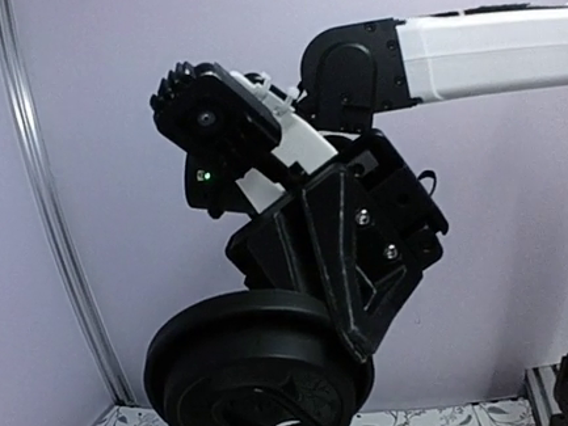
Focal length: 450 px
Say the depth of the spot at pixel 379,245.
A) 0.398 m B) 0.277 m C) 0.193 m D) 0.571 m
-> C) 0.193 m
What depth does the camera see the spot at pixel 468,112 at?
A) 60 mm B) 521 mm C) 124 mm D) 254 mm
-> B) 521 mm
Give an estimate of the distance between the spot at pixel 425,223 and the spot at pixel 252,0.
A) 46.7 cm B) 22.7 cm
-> A) 46.7 cm
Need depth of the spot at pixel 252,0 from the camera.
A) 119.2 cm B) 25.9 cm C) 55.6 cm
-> C) 55.6 cm
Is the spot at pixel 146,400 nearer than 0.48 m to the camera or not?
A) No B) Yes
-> A) No
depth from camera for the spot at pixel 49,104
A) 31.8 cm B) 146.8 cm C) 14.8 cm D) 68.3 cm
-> D) 68.3 cm
